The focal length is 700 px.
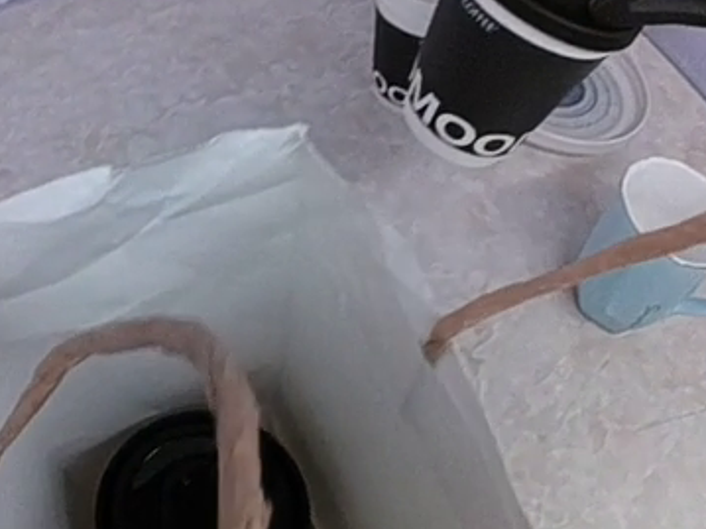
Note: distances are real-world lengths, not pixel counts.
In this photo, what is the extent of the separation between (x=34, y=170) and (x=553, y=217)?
40.0cm

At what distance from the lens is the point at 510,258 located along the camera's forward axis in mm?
497

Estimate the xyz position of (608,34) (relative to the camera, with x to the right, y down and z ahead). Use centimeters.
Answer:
(10.2, -9.3, 25.6)

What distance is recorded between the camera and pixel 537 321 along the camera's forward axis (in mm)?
471

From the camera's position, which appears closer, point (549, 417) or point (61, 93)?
point (549, 417)

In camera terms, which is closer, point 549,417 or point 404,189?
point 549,417

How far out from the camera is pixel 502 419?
1.405 ft

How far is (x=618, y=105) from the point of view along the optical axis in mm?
593

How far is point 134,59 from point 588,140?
15.34 inches

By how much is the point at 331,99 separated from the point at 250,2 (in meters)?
0.149

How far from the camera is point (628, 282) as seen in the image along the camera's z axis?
1.357ft

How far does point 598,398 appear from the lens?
1.460ft

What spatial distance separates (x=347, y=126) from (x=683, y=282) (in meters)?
0.282

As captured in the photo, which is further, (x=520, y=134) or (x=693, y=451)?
(x=693, y=451)

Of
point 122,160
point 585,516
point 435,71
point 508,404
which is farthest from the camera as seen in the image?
point 122,160

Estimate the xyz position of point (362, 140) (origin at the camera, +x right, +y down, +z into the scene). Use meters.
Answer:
(0.008, -0.097, 0.539)

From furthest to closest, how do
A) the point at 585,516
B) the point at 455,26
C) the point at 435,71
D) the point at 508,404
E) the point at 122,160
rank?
the point at 122,160 > the point at 508,404 > the point at 585,516 > the point at 435,71 > the point at 455,26

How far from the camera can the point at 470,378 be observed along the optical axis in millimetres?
442

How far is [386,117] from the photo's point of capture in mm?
556

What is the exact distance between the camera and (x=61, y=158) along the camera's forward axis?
49.8 cm

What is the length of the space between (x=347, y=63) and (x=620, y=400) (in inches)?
13.87

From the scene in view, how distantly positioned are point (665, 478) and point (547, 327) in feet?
0.437

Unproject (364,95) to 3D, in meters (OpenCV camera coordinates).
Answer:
(0.011, -0.140, 0.567)
